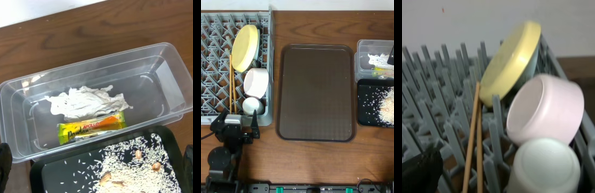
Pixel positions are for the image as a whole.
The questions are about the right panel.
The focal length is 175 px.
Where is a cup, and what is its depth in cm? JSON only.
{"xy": [544, 163], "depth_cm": 14.8}
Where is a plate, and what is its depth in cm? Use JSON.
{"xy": [510, 61], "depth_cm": 26.0}
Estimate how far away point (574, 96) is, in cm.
21.1
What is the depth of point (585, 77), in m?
0.449
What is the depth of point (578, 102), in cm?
20.7
